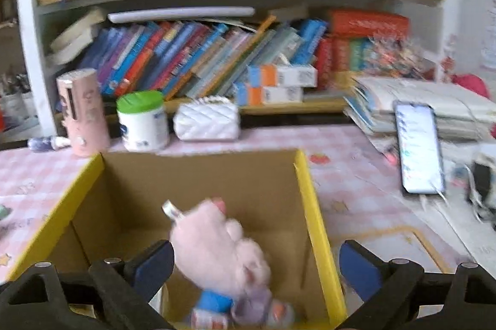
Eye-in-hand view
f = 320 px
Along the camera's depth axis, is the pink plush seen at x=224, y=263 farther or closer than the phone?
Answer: closer
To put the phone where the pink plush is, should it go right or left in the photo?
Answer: left
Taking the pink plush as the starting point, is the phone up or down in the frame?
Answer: up
